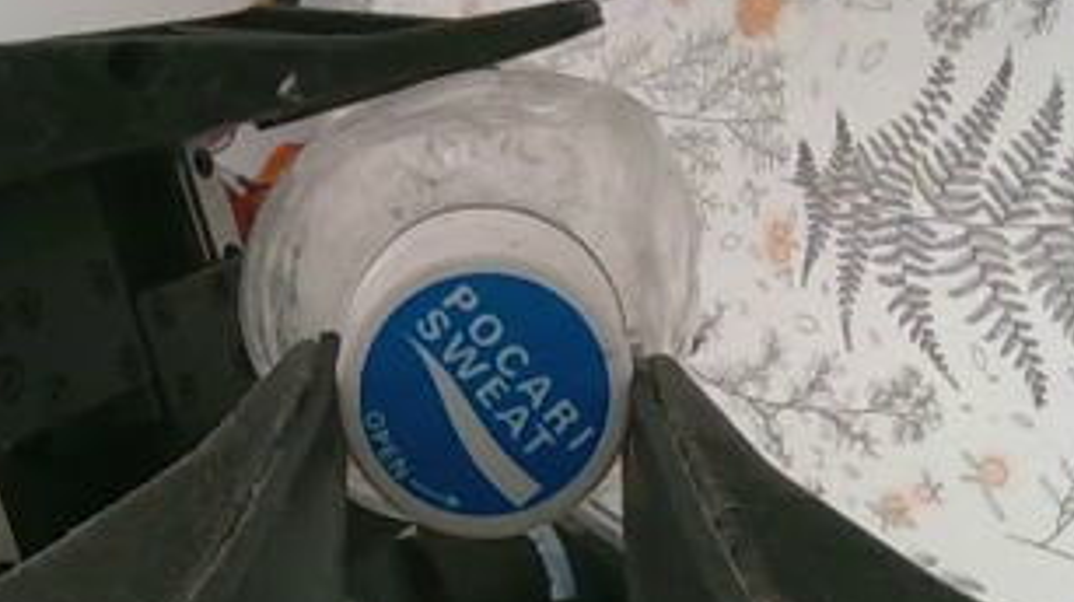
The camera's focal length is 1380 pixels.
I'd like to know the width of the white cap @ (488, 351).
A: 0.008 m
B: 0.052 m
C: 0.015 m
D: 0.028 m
D: 0.028 m
